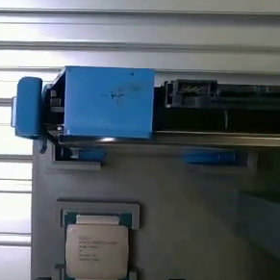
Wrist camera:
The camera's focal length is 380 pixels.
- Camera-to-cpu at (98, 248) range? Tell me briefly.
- About 24.2 cm from the camera.
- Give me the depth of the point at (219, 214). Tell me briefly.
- 26.8 cm.
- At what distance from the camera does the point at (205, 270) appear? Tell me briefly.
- It's roughly 26.6 cm from the lens.
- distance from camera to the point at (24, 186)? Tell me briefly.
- Maybe 25.8 cm.
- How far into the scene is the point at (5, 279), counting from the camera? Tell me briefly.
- Somewhere near 25.5 cm.
